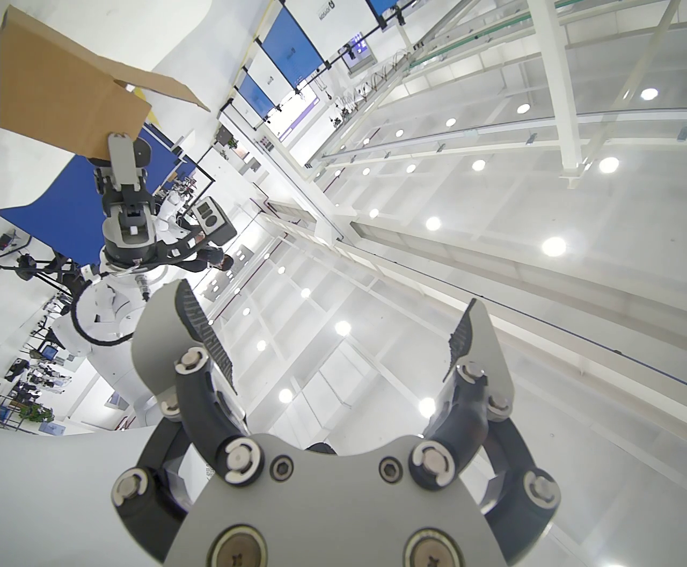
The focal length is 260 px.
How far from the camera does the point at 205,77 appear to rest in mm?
3633

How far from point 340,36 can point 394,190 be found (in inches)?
128.51

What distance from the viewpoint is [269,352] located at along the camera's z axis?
264.21 inches

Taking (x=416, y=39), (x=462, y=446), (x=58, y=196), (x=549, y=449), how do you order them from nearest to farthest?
(x=462, y=446)
(x=58, y=196)
(x=549, y=449)
(x=416, y=39)

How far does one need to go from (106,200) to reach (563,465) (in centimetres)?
410.4

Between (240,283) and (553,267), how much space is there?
807.6 centimetres

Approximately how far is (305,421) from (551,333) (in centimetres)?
447.5

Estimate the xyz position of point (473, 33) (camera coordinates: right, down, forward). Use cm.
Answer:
(263.9, -491.6, 448.2)

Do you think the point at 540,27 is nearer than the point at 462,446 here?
No

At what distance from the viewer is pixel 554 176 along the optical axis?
11.590 ft

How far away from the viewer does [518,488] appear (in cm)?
6.2

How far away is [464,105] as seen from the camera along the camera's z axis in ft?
17.83

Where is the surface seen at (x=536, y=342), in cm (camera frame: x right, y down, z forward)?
(250.5, 64.2, 307.8)

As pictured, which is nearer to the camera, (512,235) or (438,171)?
(512,235)

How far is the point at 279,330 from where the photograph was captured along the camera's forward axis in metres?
6.87

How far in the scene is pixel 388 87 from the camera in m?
6.41

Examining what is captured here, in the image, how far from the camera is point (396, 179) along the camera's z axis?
20.896ft
